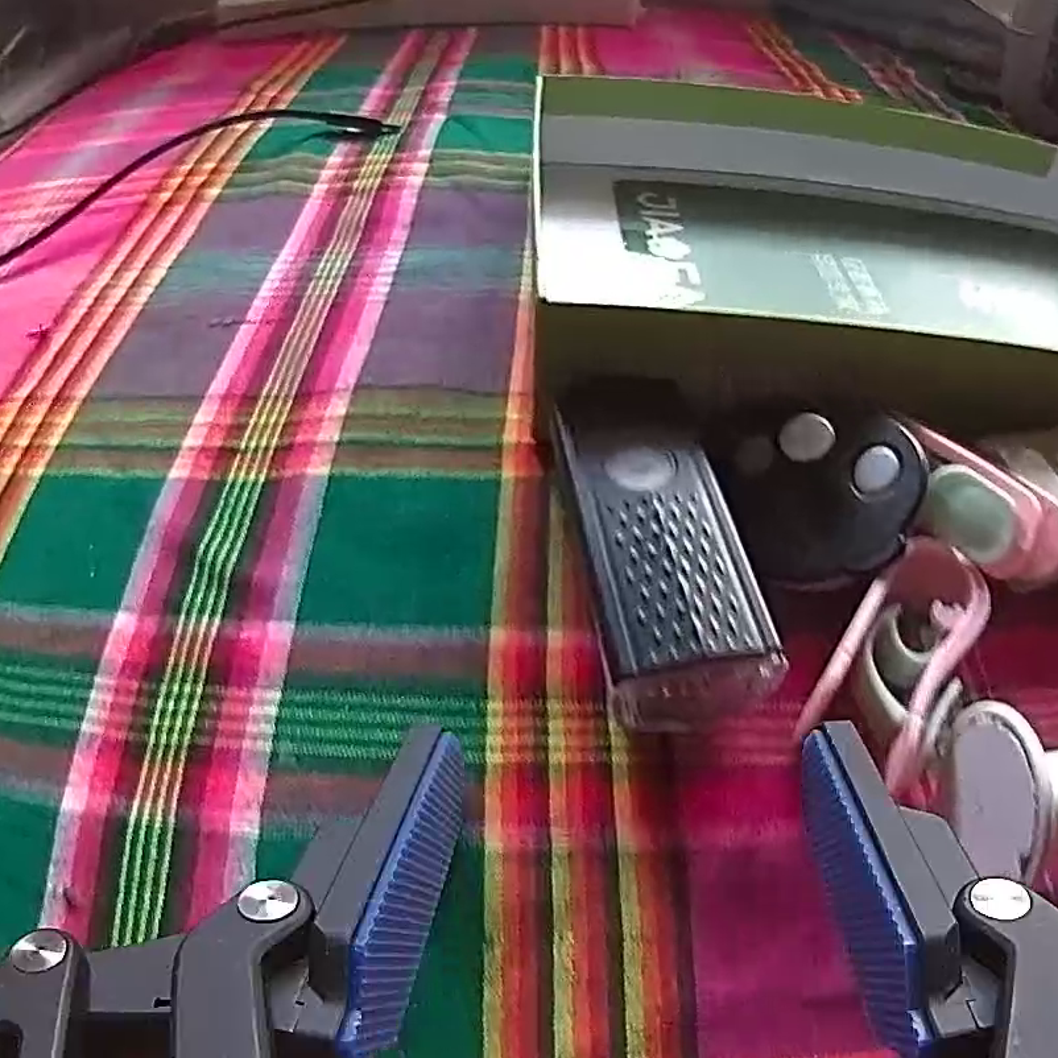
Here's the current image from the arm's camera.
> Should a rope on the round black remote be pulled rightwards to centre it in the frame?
no
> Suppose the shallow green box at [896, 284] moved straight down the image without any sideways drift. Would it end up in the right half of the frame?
yes
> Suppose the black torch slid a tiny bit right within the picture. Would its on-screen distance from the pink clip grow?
no
